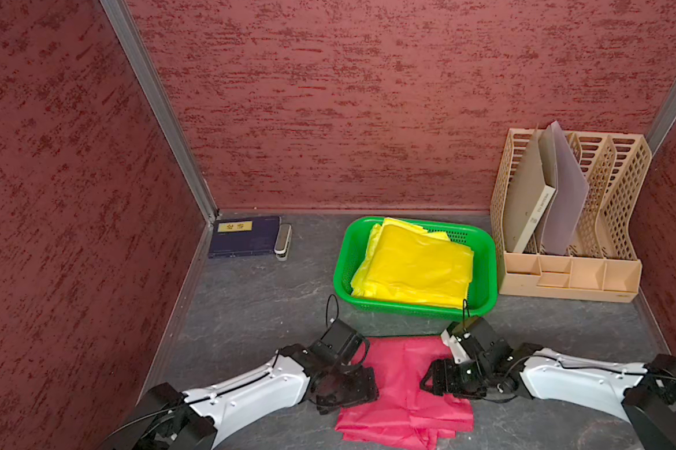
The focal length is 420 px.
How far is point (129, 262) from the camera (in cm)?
88.7
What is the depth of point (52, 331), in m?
0.691
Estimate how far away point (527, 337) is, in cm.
98.6
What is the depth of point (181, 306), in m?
1.083
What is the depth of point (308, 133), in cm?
106.2
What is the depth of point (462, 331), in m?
0.728
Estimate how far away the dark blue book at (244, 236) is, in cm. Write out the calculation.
Endpoints: (211, 238), (277, 235)
Real span ≈ 18.5 cm
Span in pixels = √((277 - 211)² + (238 - 235)²) = 66 px
Depth = focal length × real span / span in pixels = 420 × 18.5 / 66 = 117.7 cm
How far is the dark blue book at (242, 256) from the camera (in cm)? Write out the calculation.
Endpoints: (208, 258), (275, 254)
Real span ≈ 18.1 cm
Span in pixels = √((275 - 208)² + (258 - 254)²) = 67 px
Depth = focal length × real span / span in pixels = 420 × 18.1 / 67 = 113.5 cm
